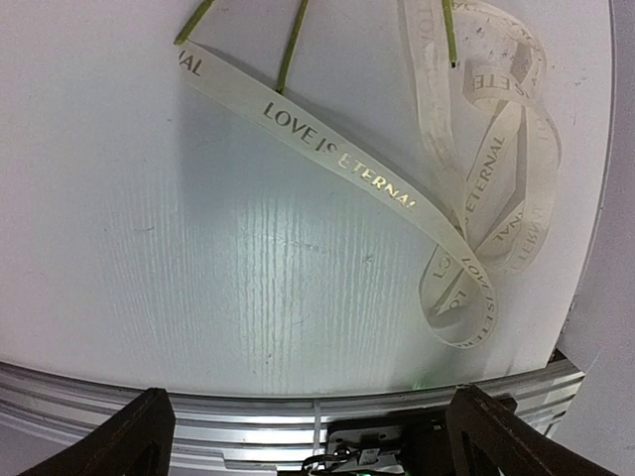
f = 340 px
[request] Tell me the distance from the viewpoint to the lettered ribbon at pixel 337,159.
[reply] 20.6 centimeters from the camera.
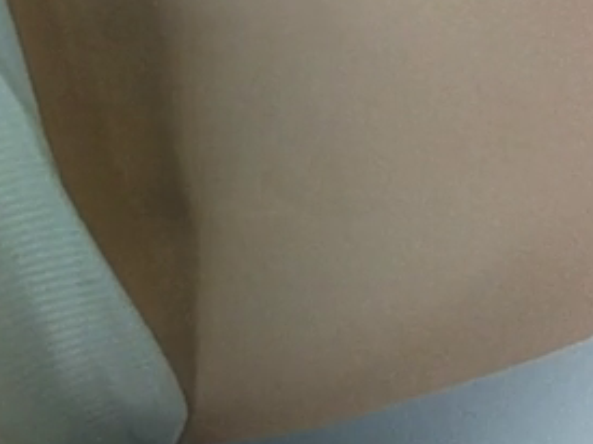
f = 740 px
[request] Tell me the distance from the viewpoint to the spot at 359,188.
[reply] 14.2 centimeters from the camera.
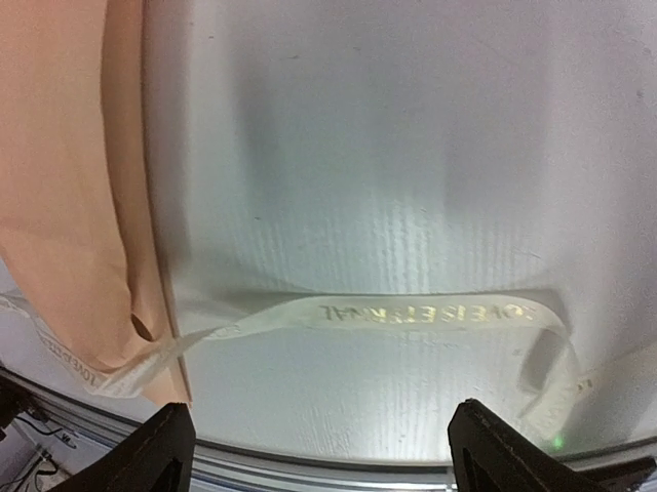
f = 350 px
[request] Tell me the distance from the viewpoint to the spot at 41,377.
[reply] 37.1 centimeters from the camera.
